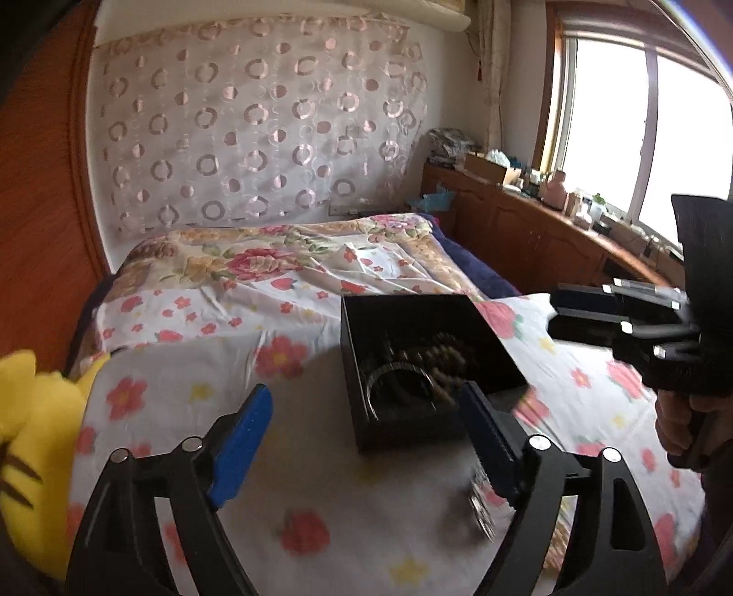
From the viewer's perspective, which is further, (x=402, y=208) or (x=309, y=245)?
(x=402, y=208)

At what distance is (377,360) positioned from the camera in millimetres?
259

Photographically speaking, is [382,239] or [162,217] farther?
[162,217]

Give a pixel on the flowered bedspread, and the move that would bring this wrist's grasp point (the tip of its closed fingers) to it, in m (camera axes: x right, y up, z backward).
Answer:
[193,367], offset (-0.167, -0.019, -0.102)

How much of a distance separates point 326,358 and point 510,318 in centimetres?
24.7

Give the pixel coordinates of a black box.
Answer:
[426,404]

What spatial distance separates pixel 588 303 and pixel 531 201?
1511 millimetres

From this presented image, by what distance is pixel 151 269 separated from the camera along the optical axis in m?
0.77

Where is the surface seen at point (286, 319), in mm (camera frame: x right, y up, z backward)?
(-199, -19, -686)

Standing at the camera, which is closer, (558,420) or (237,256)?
(558,420)

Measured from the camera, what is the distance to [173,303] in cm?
67.6

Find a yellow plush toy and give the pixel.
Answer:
(28, 440)

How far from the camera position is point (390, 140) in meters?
1.74

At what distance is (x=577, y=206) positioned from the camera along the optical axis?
1.15 m

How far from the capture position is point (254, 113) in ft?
4.35

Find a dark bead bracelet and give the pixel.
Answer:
[438, 358]

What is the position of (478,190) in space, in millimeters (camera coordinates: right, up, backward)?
(711, 770, -1566)

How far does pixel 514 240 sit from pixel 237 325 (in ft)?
4.76

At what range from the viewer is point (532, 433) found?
206 mm

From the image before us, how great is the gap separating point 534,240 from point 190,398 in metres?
1.57

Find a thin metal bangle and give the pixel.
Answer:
(399, 388)

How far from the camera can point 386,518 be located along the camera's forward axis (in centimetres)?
15.1
